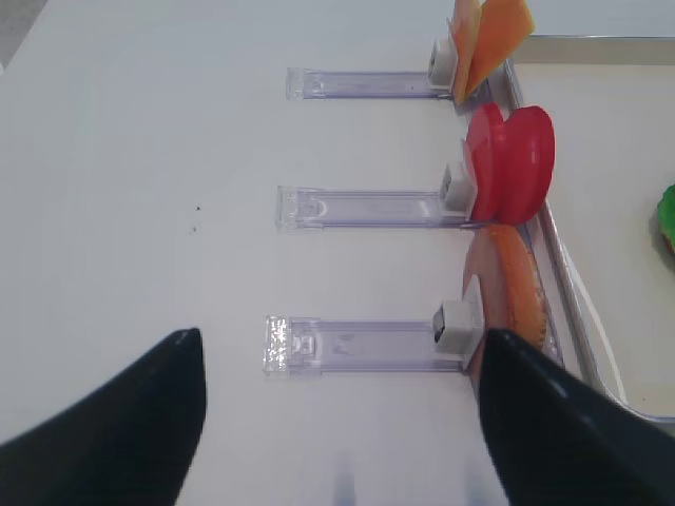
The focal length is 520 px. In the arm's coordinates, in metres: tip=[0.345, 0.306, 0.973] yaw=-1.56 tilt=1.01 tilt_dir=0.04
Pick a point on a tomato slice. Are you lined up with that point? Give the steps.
Tomato slice: at (486, 137)
Where the gripper would land, going straight down: (351, 501)
Offset right in the picture ≈ 0.094 m
Offset up in the picture ≈ 0.204 m
Picture right, in the arm's axes = (cos(yaw), sin(yaw)) = (cos(-1.56), sin(-1.56)) = (0.011, -1.000)
Picture up, in the arm's axes = (-sin(yaw), cos(yaw)) = (1.000, 0.011)
Move = offset right × picture right + offset up × picture up = 0.094 × (0.011, -1.000) + 0.204 × (1.000, 0.011) = (0.205, -0.092) m
Target = tip + move = (0.345, 0.306) + (0.205, -0.092) = (0.550, 0.214) m
Distance to move = √(0.205² + (-0.092)²) = 0.225 m
Lined up (within 0.02 m)? 0.225 ≥ 0.02, so no
